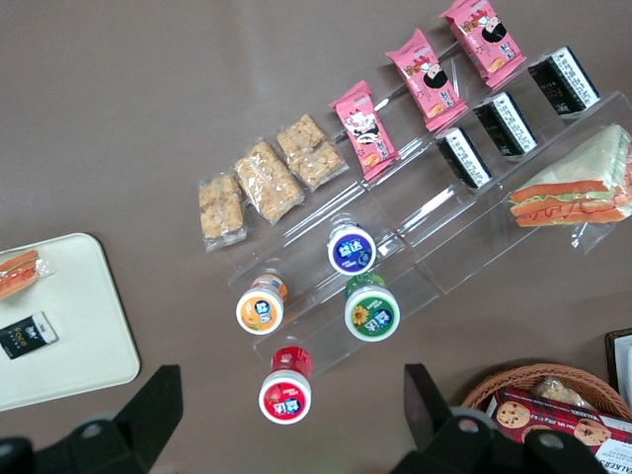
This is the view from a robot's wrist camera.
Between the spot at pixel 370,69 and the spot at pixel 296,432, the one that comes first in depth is the spot at pixel 370,69.
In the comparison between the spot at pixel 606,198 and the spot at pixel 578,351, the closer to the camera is the spot at pixel 606,198.
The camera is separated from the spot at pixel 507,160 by 48.6 centimeters.
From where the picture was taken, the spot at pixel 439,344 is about 62.8 centimeters away.
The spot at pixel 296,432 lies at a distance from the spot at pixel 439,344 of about 29.1 centimeters.
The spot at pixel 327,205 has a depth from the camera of 59.6 centimeters.
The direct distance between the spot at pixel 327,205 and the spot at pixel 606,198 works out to 35.7 centimeters.
